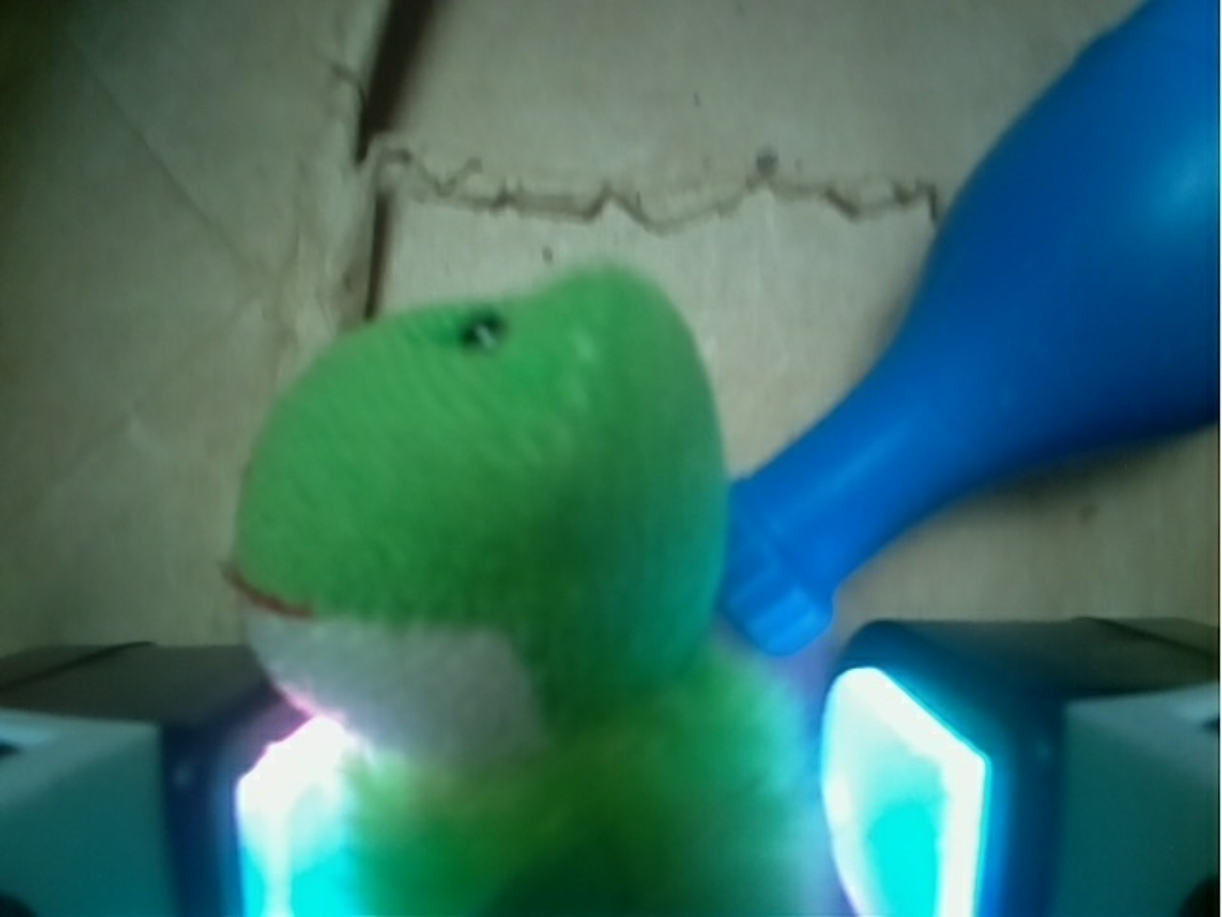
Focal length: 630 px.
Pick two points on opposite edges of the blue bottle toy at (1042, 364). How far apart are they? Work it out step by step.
True span ≈ 2.2 cm
Edges: (923, 273), (1141, 441)
Apparent span = √((1141 - 923)² + (441 - 273)²) = 275 px
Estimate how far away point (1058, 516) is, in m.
0.064
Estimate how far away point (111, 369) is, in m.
0.072
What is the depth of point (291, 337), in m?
0.069
